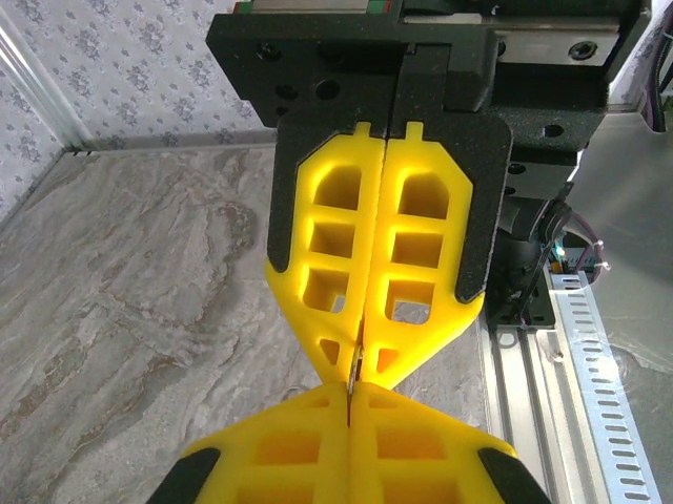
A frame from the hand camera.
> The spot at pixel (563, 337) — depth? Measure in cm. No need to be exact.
43 centimetres
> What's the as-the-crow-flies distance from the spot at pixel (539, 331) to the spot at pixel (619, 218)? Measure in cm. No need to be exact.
21 centimetres
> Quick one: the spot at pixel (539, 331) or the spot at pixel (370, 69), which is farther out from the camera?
the spot at pixel (539, 331)
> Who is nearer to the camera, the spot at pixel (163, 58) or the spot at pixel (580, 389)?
the spot at pixel (580, 389)
